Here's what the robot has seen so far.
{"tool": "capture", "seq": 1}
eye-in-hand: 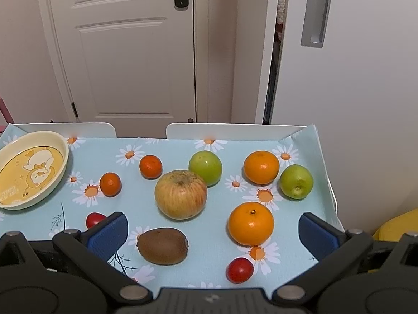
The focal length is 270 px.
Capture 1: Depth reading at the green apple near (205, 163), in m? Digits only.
0.410

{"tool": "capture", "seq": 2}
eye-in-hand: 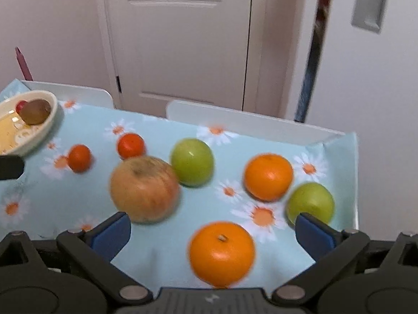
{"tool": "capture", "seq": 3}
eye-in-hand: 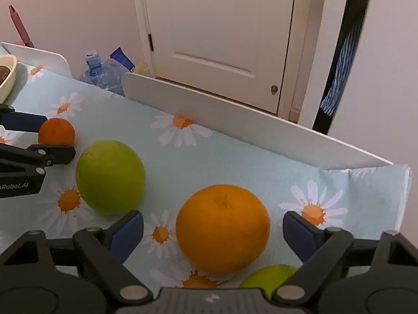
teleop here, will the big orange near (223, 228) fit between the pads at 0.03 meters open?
No.

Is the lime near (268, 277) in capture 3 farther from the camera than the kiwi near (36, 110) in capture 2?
No.

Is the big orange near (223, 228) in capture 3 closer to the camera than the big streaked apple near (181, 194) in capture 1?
Yes.

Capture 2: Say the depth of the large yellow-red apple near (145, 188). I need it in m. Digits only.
0.248

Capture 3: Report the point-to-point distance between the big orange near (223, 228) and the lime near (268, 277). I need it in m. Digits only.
0.037

